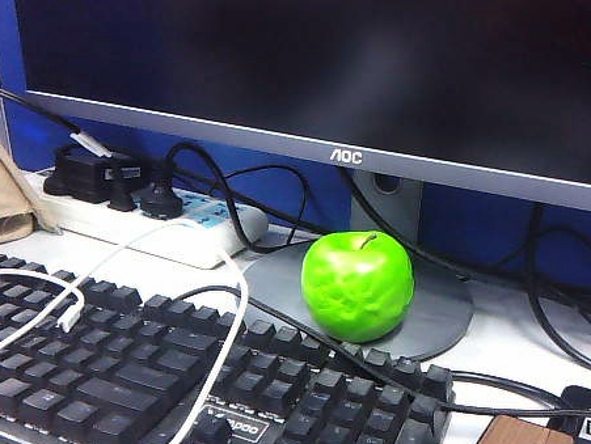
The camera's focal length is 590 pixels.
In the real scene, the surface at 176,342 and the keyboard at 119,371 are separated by 38 mm, point to point.
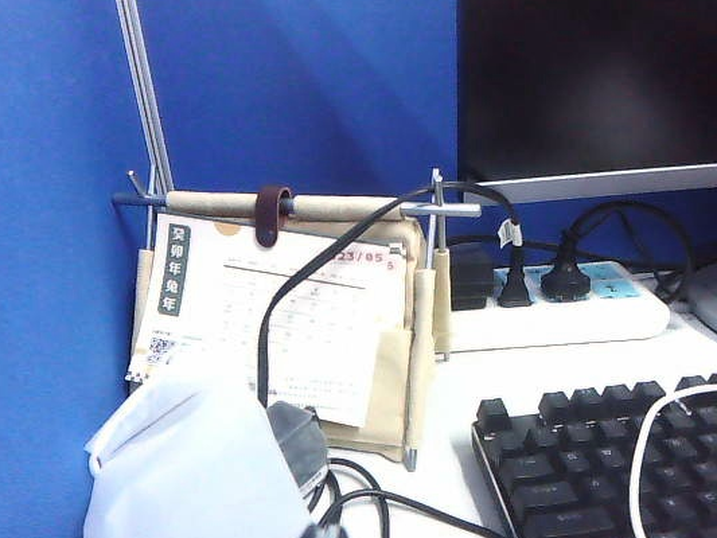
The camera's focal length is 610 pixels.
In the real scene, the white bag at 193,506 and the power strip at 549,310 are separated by 312 mm, point to point.
